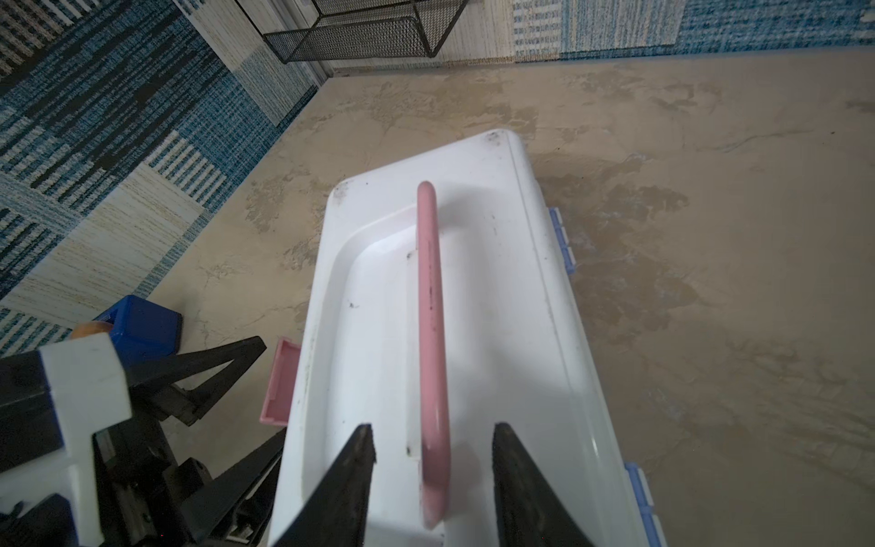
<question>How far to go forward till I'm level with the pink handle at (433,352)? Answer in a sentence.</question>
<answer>In the gripper's forward direction, the gap from the tips to the pink handle at (433,352) measures 18 mm.</answer>
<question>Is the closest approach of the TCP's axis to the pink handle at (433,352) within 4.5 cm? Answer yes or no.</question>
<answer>yes</answer>
